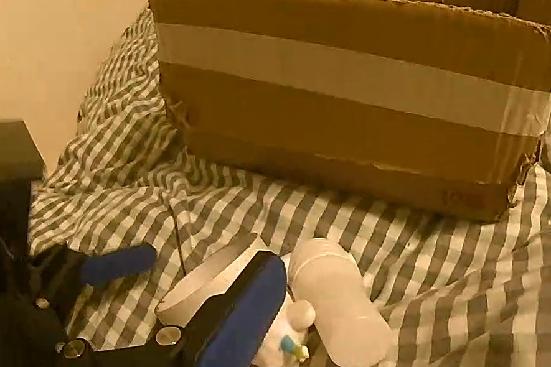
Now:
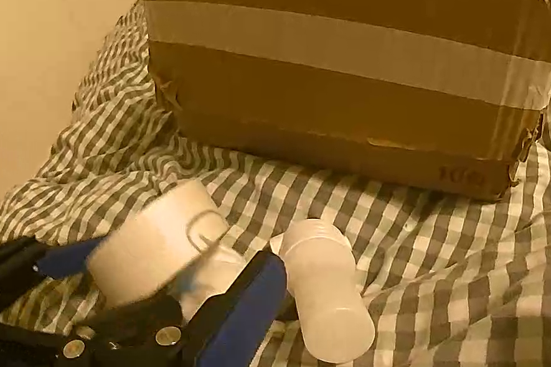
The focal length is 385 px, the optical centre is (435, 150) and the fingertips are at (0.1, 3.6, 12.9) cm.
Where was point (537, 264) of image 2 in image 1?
[533, 283]
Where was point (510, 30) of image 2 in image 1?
[510, 62]
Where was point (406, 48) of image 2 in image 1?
[410, 78]
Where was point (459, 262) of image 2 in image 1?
[459, 280]
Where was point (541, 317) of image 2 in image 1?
[535, 333]
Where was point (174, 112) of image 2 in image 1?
[182, 129]
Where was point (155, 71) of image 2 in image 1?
[165, 91]
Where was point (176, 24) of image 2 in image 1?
[187, 47]
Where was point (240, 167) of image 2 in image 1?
[248, 185]
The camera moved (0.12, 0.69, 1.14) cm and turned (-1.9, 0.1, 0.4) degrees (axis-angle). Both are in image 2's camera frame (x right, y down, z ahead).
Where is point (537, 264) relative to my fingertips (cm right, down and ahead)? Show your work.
Match in image 1: (533, 283)
Lens distortion: small
Corrected for the turn = (533, 283) rotated by (1.9, -0.1, -0.4) degrees = (532, 268)
Disparity in x = 532 - 537 = -5 px, too small to triangulate
Depth: about 16.7 cm
Right of the camera: about 4.7 cm
Down from the camera: about 5.2 cm
Offset = (right, down, depth) - fingertips = (4.7, 5.2, 16.7) - (0.1, 3.6, 12.9) = (4.6, 1.6, 3.8) cm
Would the fingertips close on that exact spot? no
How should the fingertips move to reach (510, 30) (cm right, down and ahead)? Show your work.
Match in image 1: (510, 62)
Lens distortion: too large to triangulate
Depth: about 18.5 cm
Right of the camera: about 3.8 cm
Down from the camera: about -6.0 cm
Offset = (right, down, depth) - fingertips = (3.8, -6.0, 18.5) - (0.1, 3.6, 12.9) = (3.7, -9.6, 5.6) cm
Would the fingertips close on that exact spot? no
